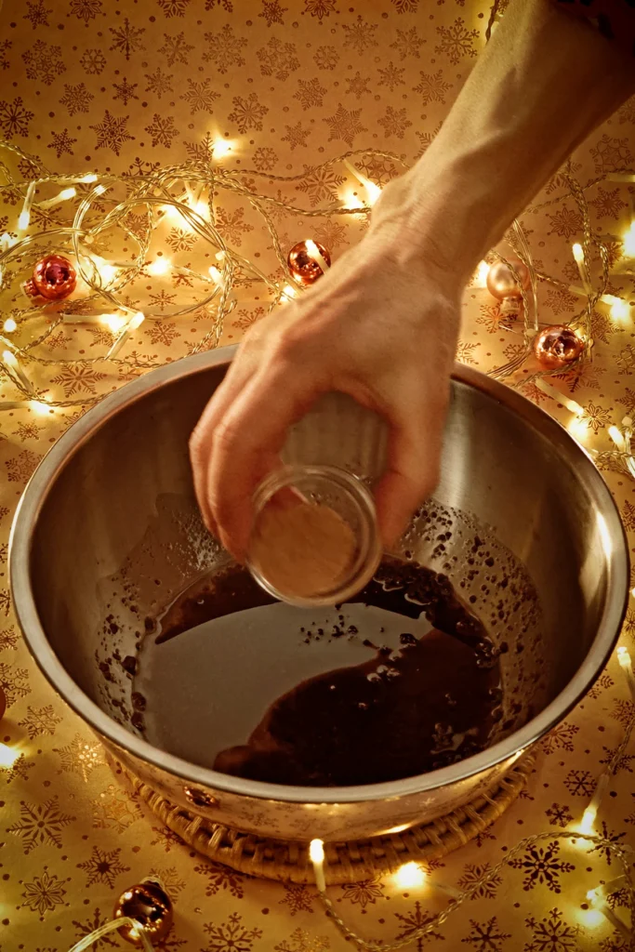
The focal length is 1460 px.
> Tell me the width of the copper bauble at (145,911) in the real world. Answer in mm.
25 mm
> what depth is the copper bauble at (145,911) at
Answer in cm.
56.1 cm
